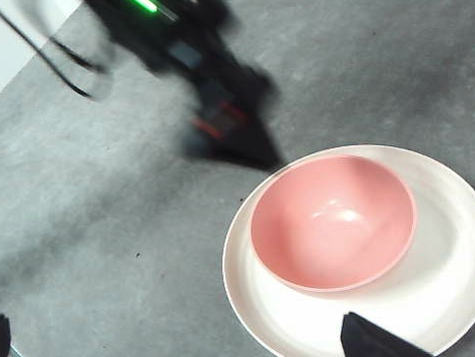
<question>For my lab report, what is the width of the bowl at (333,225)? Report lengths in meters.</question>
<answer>0.12 meters</answer>
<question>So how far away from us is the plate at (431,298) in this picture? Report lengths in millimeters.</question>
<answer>329 millimeters</answer>
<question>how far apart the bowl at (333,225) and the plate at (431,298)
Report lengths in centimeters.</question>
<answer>10 centimeters</answer>
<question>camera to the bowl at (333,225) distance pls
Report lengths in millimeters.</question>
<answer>393 millimeters</answer>
